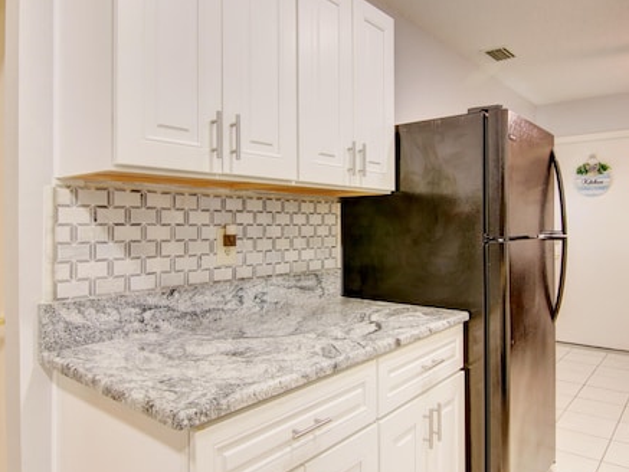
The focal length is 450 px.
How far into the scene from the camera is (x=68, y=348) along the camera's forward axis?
1.26m

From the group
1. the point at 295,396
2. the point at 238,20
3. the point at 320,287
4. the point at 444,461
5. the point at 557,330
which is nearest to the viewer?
the point at 295,396

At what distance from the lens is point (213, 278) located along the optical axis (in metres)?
1.63

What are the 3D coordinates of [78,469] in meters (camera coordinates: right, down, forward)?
(-0.60, 0.59, 1.18)

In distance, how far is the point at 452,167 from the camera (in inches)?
70.6

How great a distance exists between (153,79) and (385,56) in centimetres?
108

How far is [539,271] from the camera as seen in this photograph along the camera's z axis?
2.04 metres

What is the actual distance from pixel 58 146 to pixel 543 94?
14.0 feet

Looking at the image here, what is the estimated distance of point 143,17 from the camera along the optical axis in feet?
3.63

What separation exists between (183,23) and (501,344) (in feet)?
5.03

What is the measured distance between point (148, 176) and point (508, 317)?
1.38 m

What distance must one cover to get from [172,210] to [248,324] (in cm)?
46

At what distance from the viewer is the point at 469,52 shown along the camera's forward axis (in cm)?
315

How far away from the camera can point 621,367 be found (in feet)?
12.5

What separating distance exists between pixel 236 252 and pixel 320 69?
73 cm

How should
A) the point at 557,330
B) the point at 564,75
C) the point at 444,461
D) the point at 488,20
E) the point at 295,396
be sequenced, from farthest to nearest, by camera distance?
the point at 557,330
the point at 564,75
the point at 488,20
the point at 444,461
the point at 295,396

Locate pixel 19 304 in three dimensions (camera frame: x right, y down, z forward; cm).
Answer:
(-78, 18, 123)

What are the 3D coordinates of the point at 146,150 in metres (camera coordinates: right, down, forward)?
(-0.41, -0.21, 1.11)

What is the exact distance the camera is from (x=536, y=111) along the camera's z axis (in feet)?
15.3

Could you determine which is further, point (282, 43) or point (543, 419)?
point (543, 419)

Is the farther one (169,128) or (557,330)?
(557,330)

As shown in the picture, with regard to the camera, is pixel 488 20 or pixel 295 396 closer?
pixel 295 396

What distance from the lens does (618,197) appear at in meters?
4.17
